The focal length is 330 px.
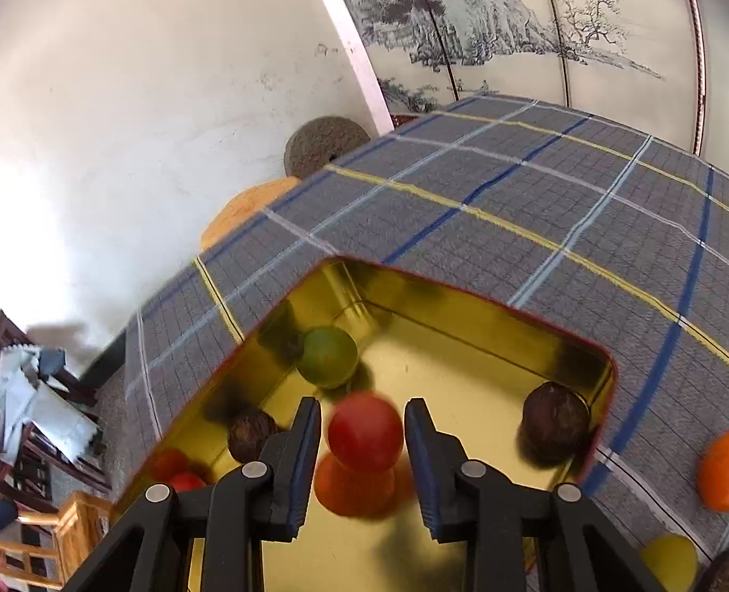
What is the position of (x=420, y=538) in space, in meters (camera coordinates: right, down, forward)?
(0.027, 0.112, 0.120)

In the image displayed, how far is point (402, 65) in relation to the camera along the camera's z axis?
1208 millimetres

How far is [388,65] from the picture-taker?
4.141 ft

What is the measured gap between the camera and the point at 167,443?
5.91 inches

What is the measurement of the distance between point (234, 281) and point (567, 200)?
13.01 inches

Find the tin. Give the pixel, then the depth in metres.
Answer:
(466, 298), 0.149 metres

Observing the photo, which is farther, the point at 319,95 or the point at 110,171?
the point at 319,95

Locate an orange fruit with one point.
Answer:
(728,467)

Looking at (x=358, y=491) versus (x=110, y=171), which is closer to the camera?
(x=358, y=491)

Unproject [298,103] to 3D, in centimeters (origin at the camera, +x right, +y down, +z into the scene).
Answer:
(-31.5, -94.3, 137.2)

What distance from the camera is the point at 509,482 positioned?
65 millimetres

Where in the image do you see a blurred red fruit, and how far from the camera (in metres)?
[364,430], 0.104 metres

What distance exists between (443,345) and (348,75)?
5.612 feet

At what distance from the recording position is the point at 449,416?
15.8cm

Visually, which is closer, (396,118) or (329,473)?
(329,473)

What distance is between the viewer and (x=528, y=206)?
9.85 inches

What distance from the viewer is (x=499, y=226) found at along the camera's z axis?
0.804 feet

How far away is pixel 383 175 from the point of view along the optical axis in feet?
1.200

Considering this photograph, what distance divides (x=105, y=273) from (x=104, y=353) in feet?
1.608

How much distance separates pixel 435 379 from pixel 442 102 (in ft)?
4.604
